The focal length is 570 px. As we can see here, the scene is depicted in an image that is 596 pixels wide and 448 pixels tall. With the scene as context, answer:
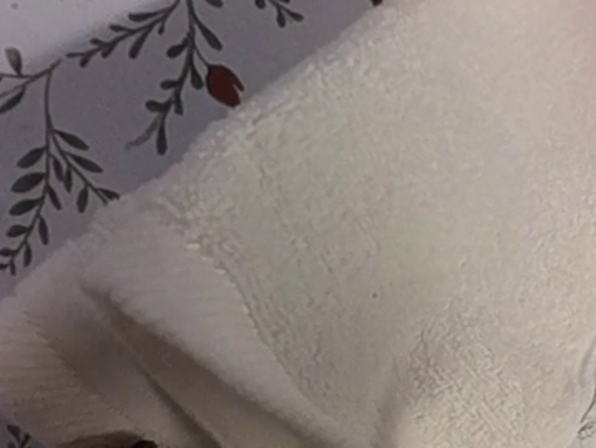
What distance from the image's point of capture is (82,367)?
0.286ft

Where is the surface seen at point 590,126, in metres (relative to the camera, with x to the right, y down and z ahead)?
(0.092, -0.031, 0.161)

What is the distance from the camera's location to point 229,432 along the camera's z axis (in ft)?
0.31

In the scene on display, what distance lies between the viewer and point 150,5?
11.7 centimetres

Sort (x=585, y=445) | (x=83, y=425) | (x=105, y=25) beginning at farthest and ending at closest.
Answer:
(x=585, y=445), (x=105, y=25), (x=83, y=425)

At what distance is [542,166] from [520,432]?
74mm

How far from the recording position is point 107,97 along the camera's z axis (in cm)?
11.2

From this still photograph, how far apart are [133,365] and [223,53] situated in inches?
2.84

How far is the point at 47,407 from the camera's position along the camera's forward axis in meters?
0.09

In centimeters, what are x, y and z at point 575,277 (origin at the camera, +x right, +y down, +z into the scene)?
(8.2, 1.7, 15.4)

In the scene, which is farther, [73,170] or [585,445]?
[585,445]

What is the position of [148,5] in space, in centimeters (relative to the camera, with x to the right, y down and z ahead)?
(-3.4, -4.8, 11.7)

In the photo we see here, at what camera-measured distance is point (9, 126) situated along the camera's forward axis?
0.335ft

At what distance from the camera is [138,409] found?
92 mm

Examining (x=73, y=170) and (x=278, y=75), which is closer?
(x=73, y=170)

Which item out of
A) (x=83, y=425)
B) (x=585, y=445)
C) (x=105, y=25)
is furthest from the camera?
(x=585, y=445)

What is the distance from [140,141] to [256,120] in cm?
3.8

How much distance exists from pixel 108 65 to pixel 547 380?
0.14 m

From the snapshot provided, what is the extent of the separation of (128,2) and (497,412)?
0.13 metres

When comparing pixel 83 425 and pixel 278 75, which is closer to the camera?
pixel 83 425

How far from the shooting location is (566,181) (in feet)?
0.51

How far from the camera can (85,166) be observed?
0.11 m

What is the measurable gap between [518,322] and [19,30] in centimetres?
13.9
